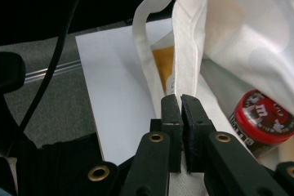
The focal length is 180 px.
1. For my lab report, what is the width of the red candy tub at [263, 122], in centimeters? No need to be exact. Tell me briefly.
The red candy tub at [263, 122]: about 6cm.
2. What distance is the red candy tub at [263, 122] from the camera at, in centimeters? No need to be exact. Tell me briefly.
It's 19cm away.
